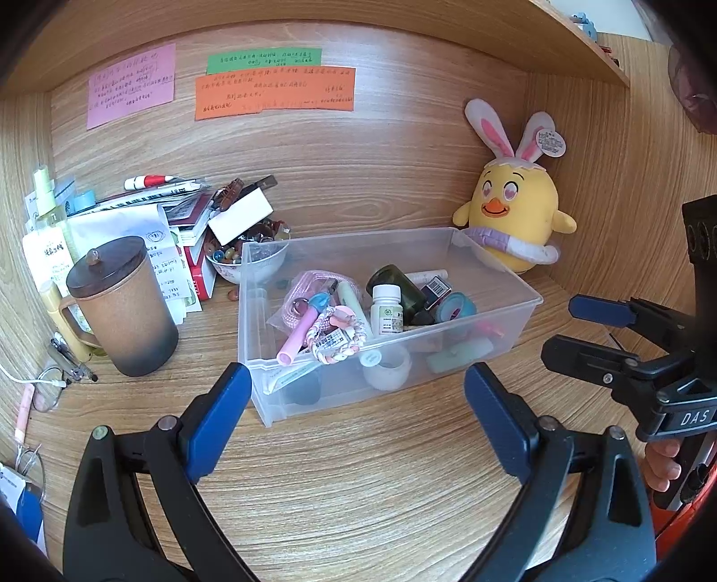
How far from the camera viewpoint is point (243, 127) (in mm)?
282

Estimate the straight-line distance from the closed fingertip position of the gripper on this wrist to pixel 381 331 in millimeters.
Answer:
101

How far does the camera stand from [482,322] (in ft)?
0.643

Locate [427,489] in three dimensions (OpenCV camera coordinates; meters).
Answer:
(0.048, 0.138, 0.150)

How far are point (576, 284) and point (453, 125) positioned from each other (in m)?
0.319

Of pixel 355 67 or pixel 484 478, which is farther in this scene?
pixel 355 67

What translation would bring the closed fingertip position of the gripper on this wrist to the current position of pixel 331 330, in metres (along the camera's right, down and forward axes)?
(-0.020, -0.005, 0.071)

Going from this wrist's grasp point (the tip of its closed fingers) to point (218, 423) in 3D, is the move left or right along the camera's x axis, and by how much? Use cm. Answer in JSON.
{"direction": "left", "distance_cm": 4.6}

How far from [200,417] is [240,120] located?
0.341 meters

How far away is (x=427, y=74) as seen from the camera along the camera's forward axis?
29.9cm

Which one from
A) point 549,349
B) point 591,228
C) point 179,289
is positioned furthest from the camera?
point 591,228

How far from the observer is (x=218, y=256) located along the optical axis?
28.2 centimetres

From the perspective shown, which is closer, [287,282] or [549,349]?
[549,349]

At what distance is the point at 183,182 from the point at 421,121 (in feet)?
1.074

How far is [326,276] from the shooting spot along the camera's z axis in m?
0.290

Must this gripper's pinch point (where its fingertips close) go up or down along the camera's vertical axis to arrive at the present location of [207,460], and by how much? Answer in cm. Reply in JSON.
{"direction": "down", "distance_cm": 1.7}

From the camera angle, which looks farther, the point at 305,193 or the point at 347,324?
the point at 305,193

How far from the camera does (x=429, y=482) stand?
0.154 metres

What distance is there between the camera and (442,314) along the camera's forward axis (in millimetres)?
259

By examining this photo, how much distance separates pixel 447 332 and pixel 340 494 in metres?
0.136

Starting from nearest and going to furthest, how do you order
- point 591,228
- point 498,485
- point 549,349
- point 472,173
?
1. point 549,349
2. point 498,485
3. point 591,228
4. point 472,173

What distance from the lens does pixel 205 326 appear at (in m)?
0.268

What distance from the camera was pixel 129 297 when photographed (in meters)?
0.165

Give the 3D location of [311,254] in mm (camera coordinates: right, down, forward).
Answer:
(-50, -37, 292)

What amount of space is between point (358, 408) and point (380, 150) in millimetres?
330

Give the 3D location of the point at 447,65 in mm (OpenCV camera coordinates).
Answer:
(132, -336, 295)

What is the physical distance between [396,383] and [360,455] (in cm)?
6.5
